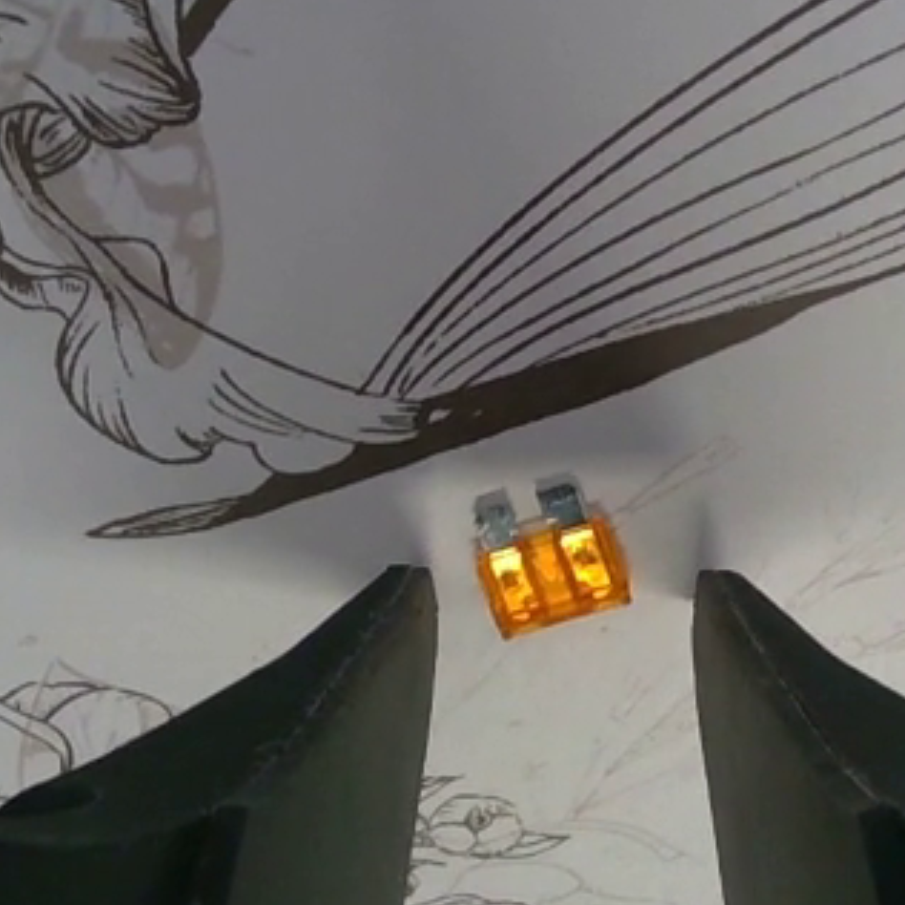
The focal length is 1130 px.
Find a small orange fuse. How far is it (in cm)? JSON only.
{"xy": [554, 565], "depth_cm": 14.8}
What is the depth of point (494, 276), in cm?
13.3
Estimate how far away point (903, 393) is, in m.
0.14
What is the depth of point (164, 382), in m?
0.14
